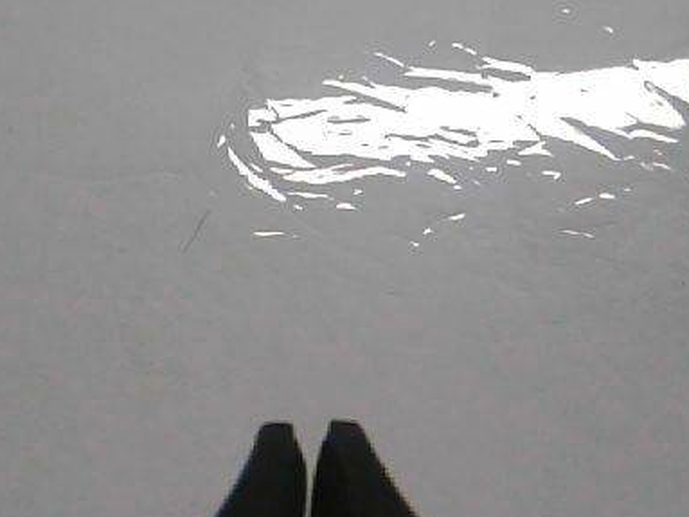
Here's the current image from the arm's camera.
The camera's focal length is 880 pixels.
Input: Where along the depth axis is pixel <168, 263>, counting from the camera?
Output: 11.3 inches
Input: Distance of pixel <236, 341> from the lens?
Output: 11.1 inches
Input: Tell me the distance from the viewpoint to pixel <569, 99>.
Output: 12.8 inches
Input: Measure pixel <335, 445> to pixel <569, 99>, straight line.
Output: 9.8 inches
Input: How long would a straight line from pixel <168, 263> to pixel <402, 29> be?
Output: 4.9 inches
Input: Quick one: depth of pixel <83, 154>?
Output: 11.7 inches
